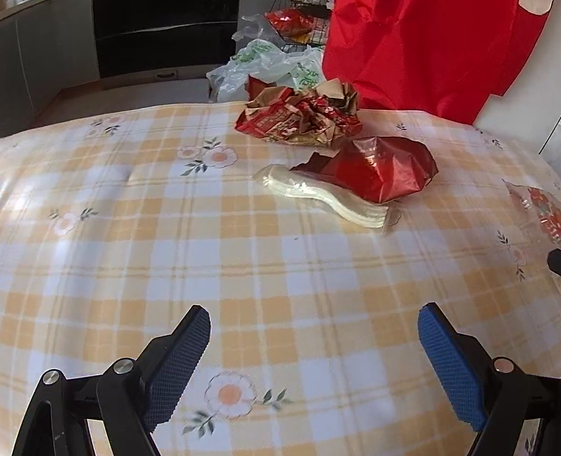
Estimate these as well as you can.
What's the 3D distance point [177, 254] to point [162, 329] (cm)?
6.2 centimeters
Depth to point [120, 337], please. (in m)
0.169 meters
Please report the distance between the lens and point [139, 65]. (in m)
1.428 meters
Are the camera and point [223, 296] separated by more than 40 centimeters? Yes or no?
no
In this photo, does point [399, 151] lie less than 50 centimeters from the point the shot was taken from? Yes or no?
yes
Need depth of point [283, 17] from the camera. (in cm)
98.9 centimeters
